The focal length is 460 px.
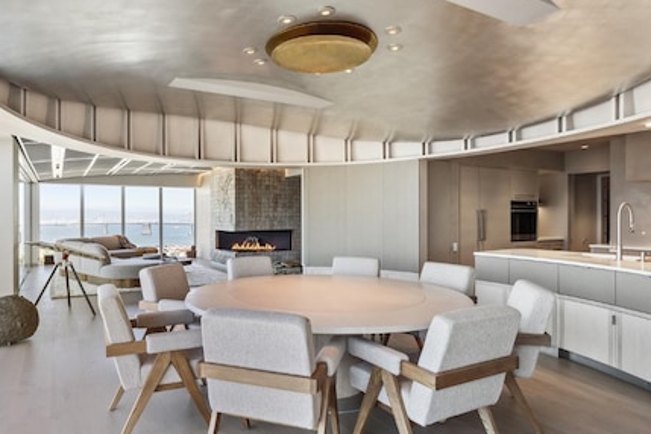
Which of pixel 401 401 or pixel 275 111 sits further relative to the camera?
pixel 275 111

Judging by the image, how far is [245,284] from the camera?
370 centimetres

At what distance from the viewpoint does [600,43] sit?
122 inches

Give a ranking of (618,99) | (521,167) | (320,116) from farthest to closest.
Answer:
(521,167) > (320,116) > (618,99)

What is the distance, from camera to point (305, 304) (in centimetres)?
292

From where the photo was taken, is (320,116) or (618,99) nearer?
(618,99)

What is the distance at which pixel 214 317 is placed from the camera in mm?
2031

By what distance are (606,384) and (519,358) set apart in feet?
4.95

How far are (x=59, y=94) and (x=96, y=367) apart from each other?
2.42m

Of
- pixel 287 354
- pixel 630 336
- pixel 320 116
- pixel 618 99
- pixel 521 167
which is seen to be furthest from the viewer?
pixel 521 167

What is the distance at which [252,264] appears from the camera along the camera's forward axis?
4451 millimetres

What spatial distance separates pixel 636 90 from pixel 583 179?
4768 mm

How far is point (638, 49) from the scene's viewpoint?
3.24 m

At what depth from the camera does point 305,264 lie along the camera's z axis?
23.1 ft

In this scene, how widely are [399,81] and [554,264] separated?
215cm

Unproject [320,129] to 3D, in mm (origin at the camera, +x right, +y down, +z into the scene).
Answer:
(-84, -1119, 6011)

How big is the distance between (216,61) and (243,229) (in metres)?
7.23

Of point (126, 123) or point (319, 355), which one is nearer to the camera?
point (319, 355)

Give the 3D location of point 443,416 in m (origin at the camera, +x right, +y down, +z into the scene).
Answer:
(0.52, 0.90, 2.16)

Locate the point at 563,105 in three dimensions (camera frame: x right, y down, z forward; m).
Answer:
(2.18, -1.03, 4.59)

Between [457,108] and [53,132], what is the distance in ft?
12.5

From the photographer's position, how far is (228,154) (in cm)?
583

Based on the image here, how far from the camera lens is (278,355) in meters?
2.01
